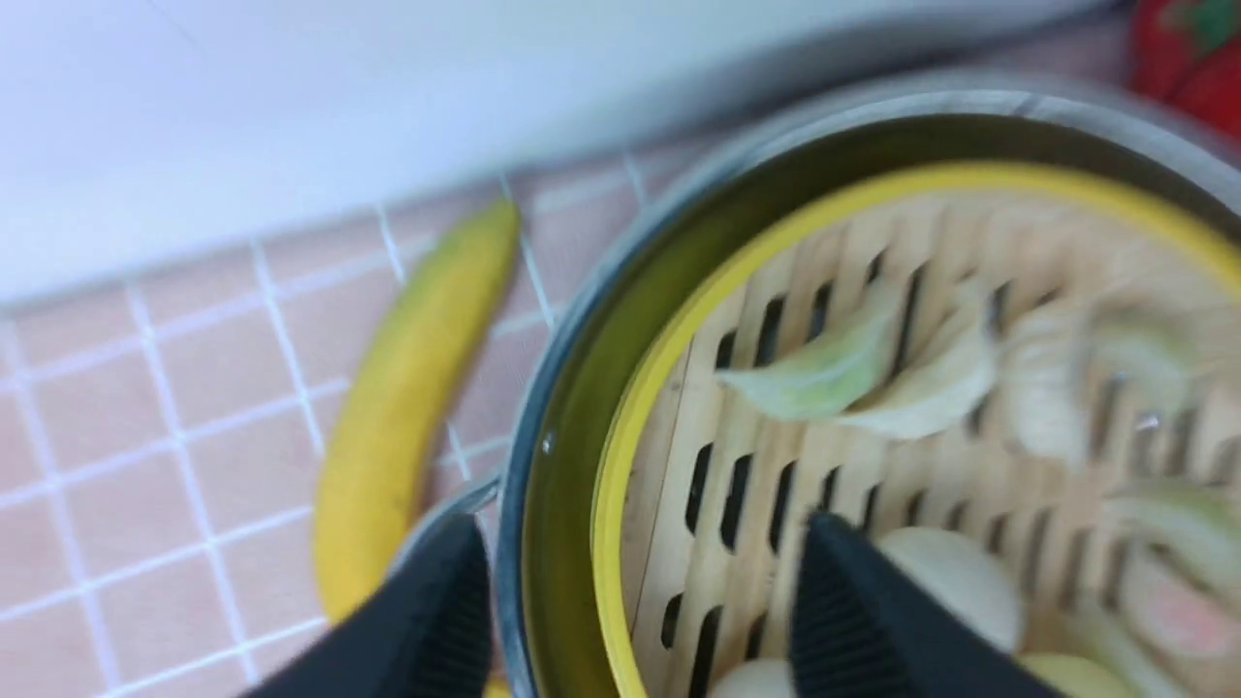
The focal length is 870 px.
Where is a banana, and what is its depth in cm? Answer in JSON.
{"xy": [432, 331], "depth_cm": 28.2}
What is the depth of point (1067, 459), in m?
0.27
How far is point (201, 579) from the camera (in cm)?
31.1
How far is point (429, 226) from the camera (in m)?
0.32
